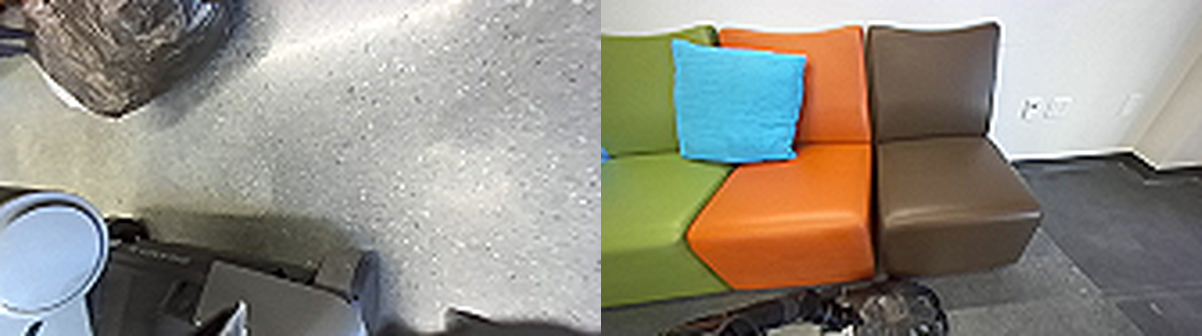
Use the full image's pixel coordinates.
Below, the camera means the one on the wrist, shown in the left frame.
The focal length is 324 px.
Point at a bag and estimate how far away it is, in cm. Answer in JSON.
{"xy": [130, 51], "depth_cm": 52.4}
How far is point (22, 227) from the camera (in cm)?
30.9
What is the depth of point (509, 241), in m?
0.439
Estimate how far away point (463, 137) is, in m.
0.448
